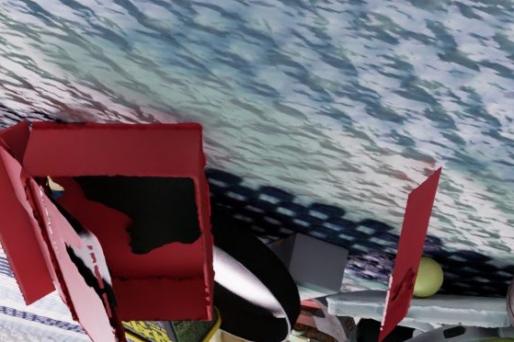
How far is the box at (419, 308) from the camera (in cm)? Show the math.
Edges: (326, 302), (507, 314)
Actual span ~ 19.4 cm
Span in the image = sqrt((507 - 326)**2 + (314 - 302)**2) = 181 px
Focal length ~ 840 px
Depth = focal length * actual span / span in the image = 840 * 19.4 / 181 = 90.0 cm
